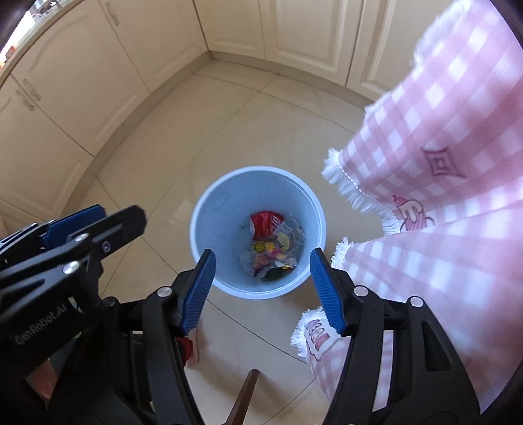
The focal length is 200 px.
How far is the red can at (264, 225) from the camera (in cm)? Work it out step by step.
Physical size ≈ 7.9 cm
Endpoints: (252, 226), (280, 224)
Size in the image = sqrt((280 - 252)^2 + (226 - 224)^2) = 28 px
Depth = focal length * physical size / size in the image = 200 * 7.9 / 28 = 56.4 cm
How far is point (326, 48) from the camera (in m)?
0.575
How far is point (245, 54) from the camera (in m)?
0.821
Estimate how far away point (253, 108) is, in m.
0.783
